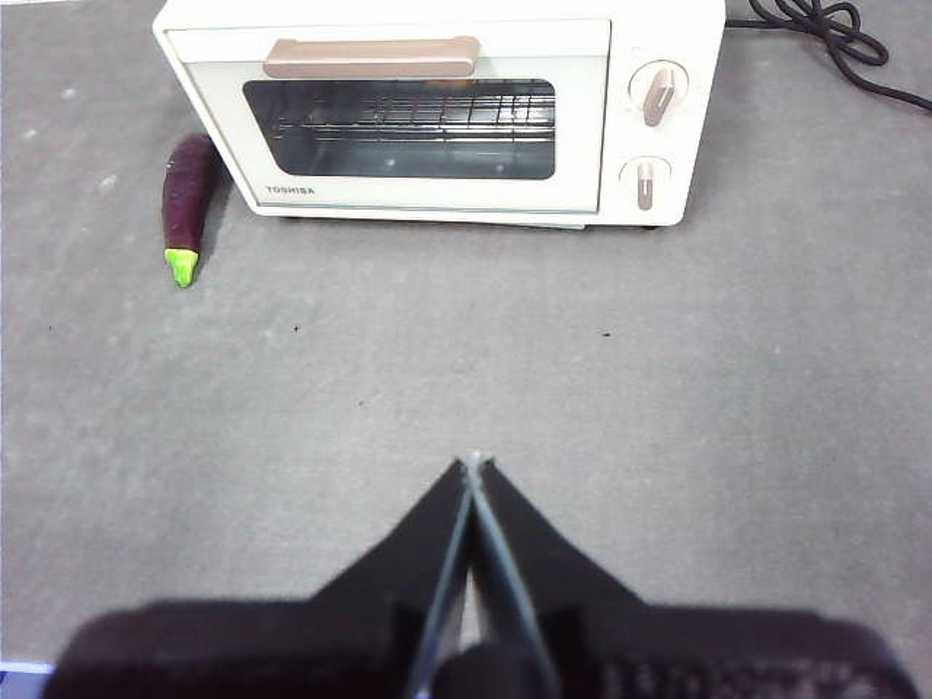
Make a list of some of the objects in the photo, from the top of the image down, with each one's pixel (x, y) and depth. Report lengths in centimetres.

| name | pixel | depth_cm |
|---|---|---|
| white toaster oven | [571, 112] | 44.4 |
| purple eggplant | [192, 169] | 60.3 |

